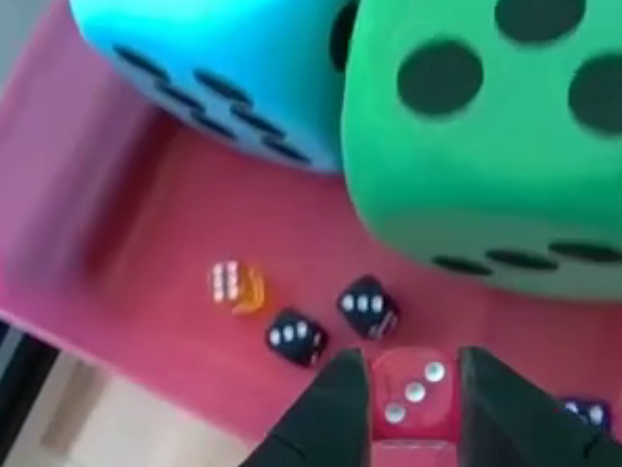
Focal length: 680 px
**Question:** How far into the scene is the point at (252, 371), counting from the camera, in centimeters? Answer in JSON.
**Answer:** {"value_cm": 21.0}

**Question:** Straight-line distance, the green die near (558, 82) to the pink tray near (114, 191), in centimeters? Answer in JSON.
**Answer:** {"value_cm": 16.0}

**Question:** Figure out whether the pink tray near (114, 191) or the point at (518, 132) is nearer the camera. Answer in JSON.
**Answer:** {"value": "point at (518, 132)"}

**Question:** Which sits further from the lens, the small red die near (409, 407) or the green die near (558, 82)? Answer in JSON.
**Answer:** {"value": "green die"}

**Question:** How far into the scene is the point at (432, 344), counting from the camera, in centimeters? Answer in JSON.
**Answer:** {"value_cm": 19.5}

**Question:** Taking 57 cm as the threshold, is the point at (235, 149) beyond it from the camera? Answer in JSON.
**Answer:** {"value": false}

